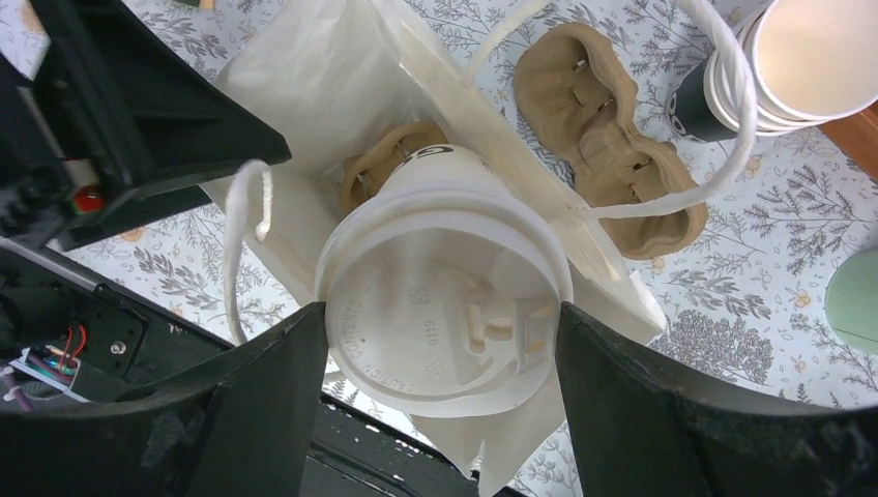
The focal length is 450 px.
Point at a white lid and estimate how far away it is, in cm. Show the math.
Position in the image: (443, 273)
Edge pixels: (324, 299), (567, 299)
Apparent size = 567 - 324 = 243 px
True size ≈ 7.4 cm
Depth = focal length · true size / apparent size = 450 · 7.4 / 243 = 13.7 cm
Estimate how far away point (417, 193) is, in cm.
13.1
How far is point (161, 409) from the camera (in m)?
0.06
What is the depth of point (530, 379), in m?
0.14
